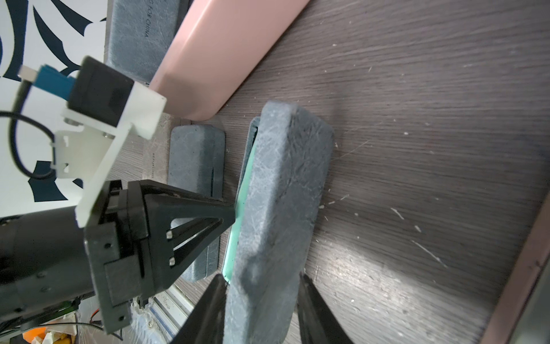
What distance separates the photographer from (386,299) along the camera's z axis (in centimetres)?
13.3

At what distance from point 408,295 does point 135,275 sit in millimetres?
173

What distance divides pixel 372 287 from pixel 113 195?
20.2 cm

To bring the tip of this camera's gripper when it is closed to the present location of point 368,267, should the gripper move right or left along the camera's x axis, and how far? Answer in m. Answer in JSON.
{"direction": "right", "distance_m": 0.074}

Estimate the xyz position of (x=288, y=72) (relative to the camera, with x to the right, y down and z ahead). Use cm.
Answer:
(2.1, -8.7, 17.9)

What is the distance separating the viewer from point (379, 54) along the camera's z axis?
136 mm

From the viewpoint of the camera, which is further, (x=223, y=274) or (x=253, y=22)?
(x=223, y=274)

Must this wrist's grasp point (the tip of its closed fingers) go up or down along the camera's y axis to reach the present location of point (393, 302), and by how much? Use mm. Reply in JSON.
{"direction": "down", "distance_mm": 31}

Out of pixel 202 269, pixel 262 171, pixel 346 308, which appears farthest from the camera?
pixel 202 269

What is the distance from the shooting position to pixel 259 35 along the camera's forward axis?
0.510 ft

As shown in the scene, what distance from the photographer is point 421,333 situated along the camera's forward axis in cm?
12.2

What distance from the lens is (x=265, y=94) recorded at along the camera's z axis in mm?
194

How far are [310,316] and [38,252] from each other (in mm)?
150

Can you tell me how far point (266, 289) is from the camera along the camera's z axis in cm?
10.8

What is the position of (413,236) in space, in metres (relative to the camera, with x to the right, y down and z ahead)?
(0.096, 0.038, 0.125)

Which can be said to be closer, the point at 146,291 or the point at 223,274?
the point at 146,291

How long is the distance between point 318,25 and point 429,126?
11.3 cm

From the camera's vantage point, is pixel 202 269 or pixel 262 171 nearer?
pixel 262 171

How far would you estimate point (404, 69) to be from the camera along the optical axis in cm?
12.8

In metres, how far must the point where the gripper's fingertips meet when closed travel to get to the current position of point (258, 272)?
0.009

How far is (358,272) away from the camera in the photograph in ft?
0.472

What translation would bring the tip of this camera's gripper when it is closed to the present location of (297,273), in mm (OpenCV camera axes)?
(21, 15, 40)

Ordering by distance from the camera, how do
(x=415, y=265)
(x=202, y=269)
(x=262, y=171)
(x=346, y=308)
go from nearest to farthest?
(x=262, y=171) → (x=415, y=265) → (x=346, y=308) → (x=202, y=269)

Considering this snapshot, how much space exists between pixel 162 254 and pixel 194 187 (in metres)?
0.078

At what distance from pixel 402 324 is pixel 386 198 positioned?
7.8 cm

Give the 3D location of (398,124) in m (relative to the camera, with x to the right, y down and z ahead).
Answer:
(0.089, -0.031, 0.130)

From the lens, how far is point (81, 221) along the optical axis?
0.111 m
